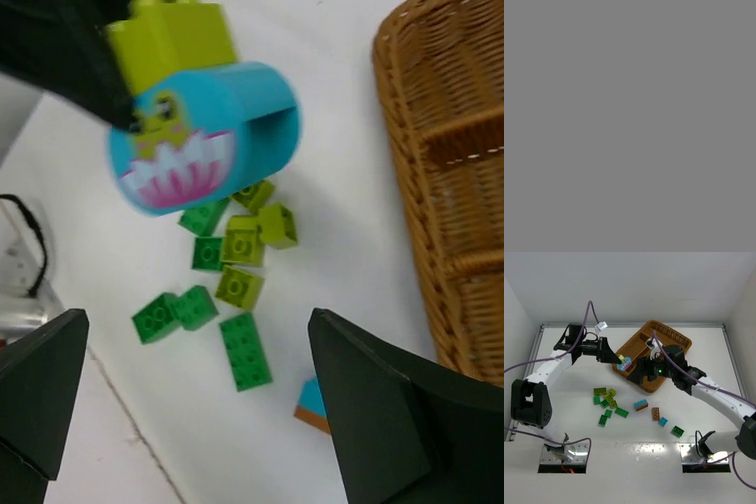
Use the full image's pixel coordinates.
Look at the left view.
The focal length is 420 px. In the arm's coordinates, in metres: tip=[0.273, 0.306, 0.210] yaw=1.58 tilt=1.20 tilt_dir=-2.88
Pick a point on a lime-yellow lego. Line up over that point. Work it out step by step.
Lime-yellow lego: at (171, 39)
Spot straight below the gripper: (354, 347)
Error right in the image ≈ 0.020 m (measured parallel to the ground, though from here the point appears left of the landing spot)
Error up in the image ≈ 0.076 m
Image right, in the arm's axes = (cos(yaw), sin(yaw)) = (cos(1.58), sin(1.58)) = (-0.009, 1.000)
Image up, in the arm's axes = (-sin(yaw), cos(yaw)) = (-1.000, -0.009)
Move = error right × image right + error up × image up = 0.020 × (-0.009, 1.000) + 0.076 × (-1.000, -0.009) = (-0.076, 0.019) m
Target = tip + move = (0.273, 0.306) + (-0.076, 0.019) = (0.197, 0.325) m
Distance to move = √((-0.076)² + 0.019²) = 0.078 m
Lined up already (within 0.02 m)? 0.078 ≥ 0.02, so no
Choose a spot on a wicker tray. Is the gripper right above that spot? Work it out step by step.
Wicker tray: at (477, 156)
Spot straight below the gripper: (354, 347)
Error right in the image ≈ 0.102 m
Error up in the image ≈ 0.128 m
Image right, in the arm's axes = (cos(yaw), sin(yaw)) = (cos(1.58), sin(1.58)) = (-0.009, 1.000)
Image up, in the arm's axes = (-sin(yaw), cos(yaw)) = (-1.000, -0.009)
Move = error right × image right + error up × image up = 0.102 × (-0.009, 1.000) + 0.128 × (-1.000, -0.009) = (-0.129, 0.101) m
Target = tip + move = (0.273, 0.306) + (-0.129, 0.101) = (0.144, 0.407) m
Distance to move = √((-0.129)² + 0.101²) = 0.164 m
Lined up (within 0.02 m)? 0.164 ≥ 0.02, so no
